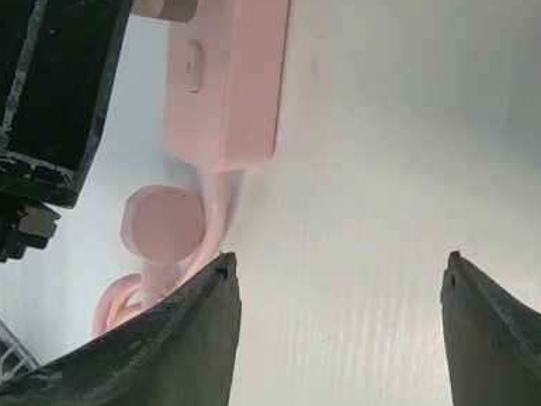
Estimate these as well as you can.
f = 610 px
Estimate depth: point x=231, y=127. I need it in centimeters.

23.5 centimeters.

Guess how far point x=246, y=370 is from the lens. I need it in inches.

Its depth is about 11.0 inches.

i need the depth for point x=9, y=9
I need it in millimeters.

The camera is 168 millimeters from point x=9, y=9.

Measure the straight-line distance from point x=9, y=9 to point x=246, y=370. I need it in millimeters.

Somewhere around 179 millimeters.

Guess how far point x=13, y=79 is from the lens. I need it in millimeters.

Roughly 170 millimeters.

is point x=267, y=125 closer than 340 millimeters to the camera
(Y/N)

Y

